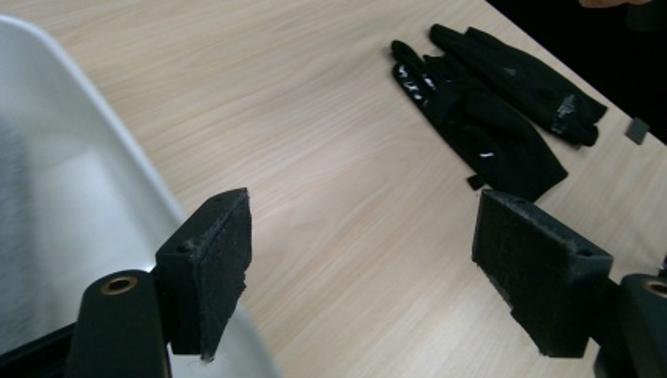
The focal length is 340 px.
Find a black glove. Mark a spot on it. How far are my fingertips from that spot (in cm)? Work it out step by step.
Where the fingertips would meet: pixel (362, 211), depth ≈ 11.4 cm
Black glove: pixel (515, 74), depth ≈ 38.4 cm
Forward = object depth − fingertip depth = 38.4 − 11.4 = 27.0 cm
Right of the fingertips ≈ 19.6 cm
Down from the fingertips ≈ -13.7 cm
Straight-line distance = √(forward² + right² + down²) = √(27.0² + 19.6² + (-13.7)²) = 36.1 cm
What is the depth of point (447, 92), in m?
0.34
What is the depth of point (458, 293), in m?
0.26
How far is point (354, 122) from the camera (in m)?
0.32
